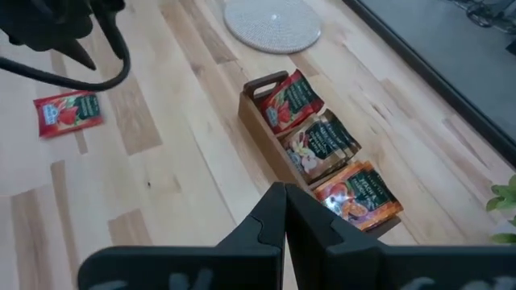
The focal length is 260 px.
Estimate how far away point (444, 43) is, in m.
2.088
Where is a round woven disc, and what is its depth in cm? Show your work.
Pixel: (275, 25)
Opposite edges: (226, 26), (320, 26)
Size in pixels = 320 - 226 = 94 px
Actual size ≈ 19.0 cm
Depth = focal length · actual size / size in pixels = 260 · 19.0 / 94 = 52.6 cm
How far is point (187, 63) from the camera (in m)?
0.440
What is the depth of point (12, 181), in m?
0.306
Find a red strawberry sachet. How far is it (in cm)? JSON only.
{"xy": [68, 111], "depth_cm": 35.7}
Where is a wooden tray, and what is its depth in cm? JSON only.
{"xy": [251, 97], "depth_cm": 36.0}
